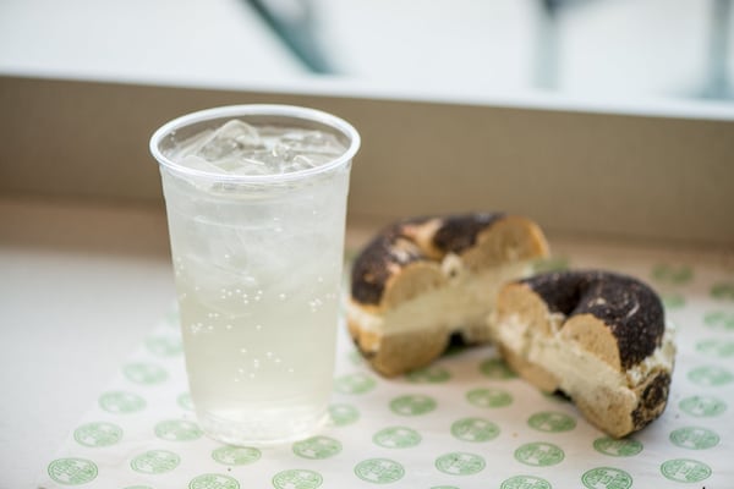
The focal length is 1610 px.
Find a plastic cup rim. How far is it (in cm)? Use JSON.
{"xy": [255, 111], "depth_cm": 74.5}
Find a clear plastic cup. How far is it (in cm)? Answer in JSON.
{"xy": [258, 276], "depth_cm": 69.7}
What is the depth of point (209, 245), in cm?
69.3
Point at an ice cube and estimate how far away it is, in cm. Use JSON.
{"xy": [230, 141], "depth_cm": 72.6}
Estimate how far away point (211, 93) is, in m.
0.907
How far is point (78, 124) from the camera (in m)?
0.933
